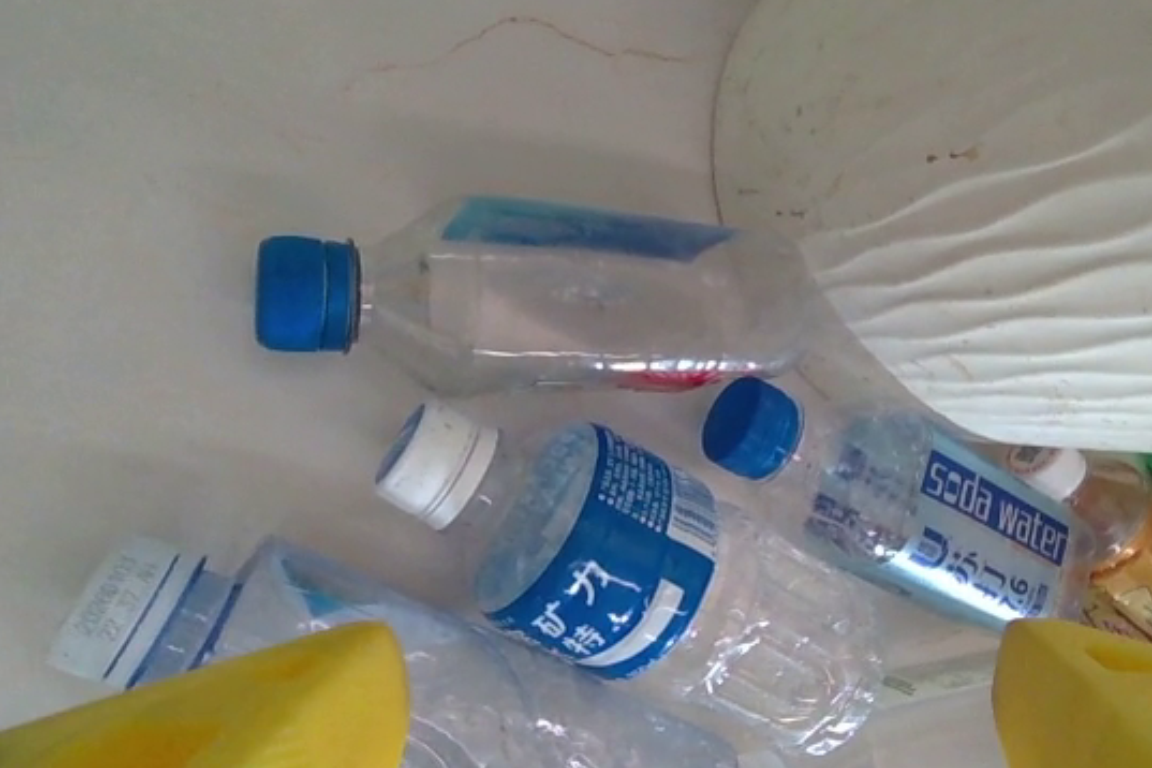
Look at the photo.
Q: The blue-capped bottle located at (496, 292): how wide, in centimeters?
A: 5.1 centimeters
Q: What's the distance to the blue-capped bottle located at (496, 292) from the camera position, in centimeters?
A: 22.4 centimeters
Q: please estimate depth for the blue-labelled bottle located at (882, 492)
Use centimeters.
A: 27.9 centimeters
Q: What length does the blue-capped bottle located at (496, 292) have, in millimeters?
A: 165 millimeters
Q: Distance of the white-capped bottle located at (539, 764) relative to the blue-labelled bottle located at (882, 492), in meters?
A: 0.135 meters
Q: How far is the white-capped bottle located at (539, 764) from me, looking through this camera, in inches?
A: 8.4 inches
